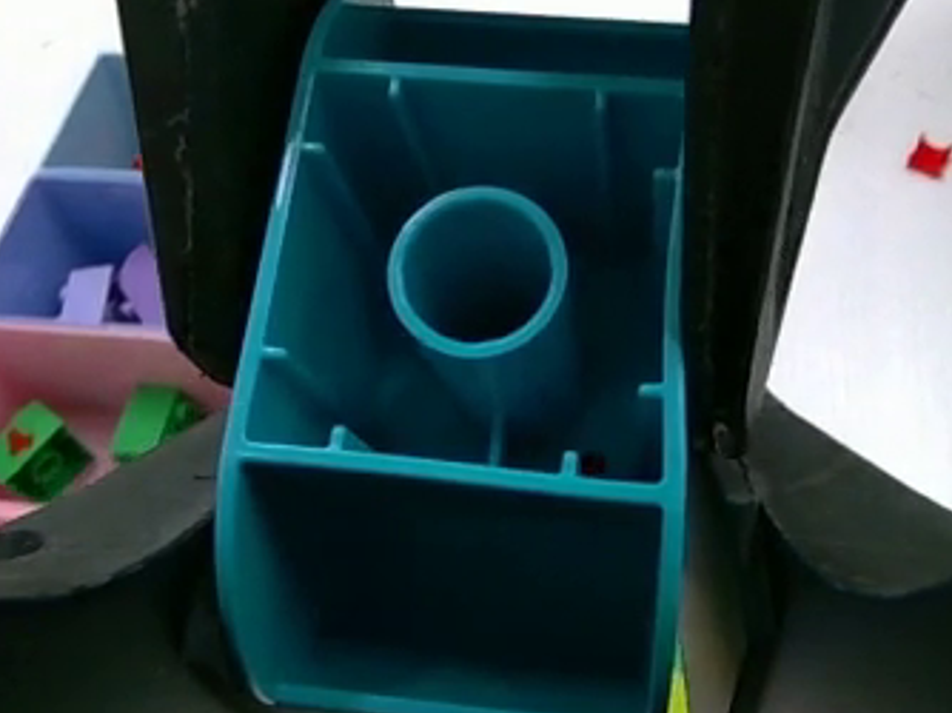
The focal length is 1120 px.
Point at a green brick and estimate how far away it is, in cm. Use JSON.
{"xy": [35, 454], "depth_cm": 44.1}
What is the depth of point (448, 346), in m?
0.086
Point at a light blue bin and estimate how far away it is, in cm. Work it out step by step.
Pixel: (454, 472)
Endpoints: (250, 336), (683, 386)
Size in pixels = sqrt((683 - 250)**2 + (386 - 336)**2) = 436 px
Real size ~ 3.3 cm
Distance = focal length * real size / size in pixels = 1120 * 3.3 / 436 = 8.5 cm
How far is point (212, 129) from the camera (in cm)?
8.3
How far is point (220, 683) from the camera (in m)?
0.076
